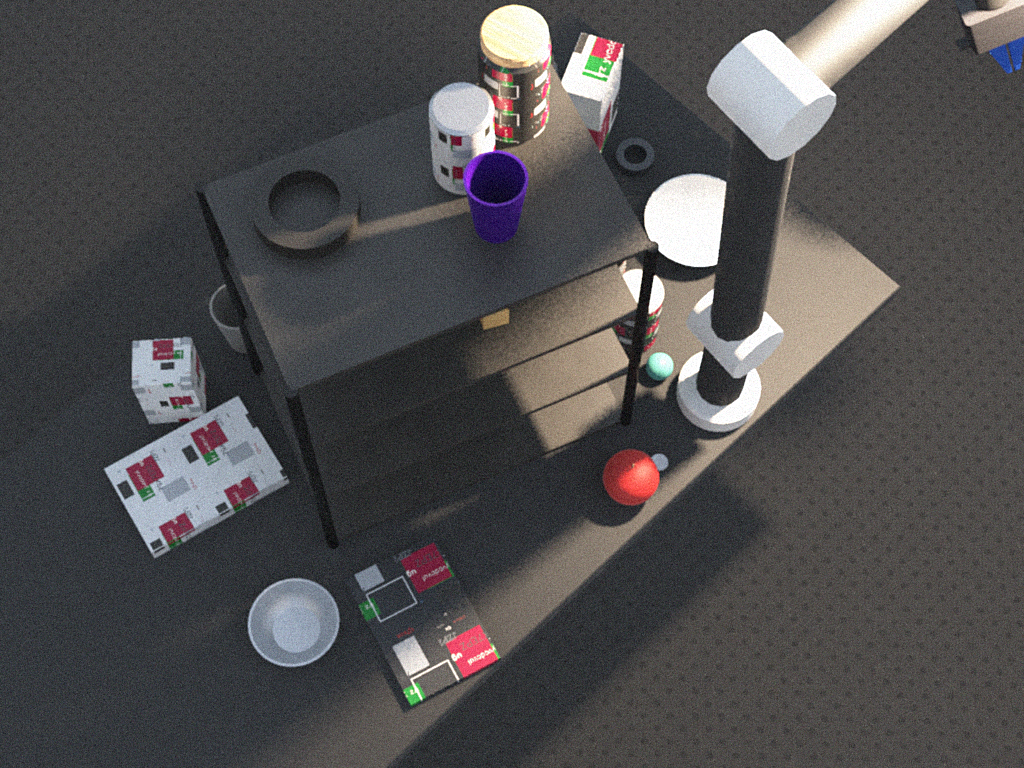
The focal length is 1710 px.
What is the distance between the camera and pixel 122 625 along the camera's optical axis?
2.104 metres

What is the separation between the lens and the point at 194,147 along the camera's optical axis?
333.1 cm

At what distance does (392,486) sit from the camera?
2.173 meters

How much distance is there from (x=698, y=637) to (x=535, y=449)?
856mm

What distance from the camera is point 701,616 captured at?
2936 millimetres

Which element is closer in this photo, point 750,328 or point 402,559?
point 750,328

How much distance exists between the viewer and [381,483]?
2174mm

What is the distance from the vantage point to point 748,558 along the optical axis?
2.980 m

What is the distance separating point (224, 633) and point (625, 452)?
1.788 feet

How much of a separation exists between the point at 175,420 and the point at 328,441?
41.3cm

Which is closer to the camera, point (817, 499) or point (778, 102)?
point (778, 102)

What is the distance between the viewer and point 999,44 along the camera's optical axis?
1.924 metres

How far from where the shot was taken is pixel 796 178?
3.305 meters

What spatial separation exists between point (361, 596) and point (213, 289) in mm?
1235

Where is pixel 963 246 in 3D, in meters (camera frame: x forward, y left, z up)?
(3.242, -0.858, 0.261)

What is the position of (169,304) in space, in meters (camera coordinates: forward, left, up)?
(3.187, 0.640, 0.149)

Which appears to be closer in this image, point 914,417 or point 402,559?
point 402,559
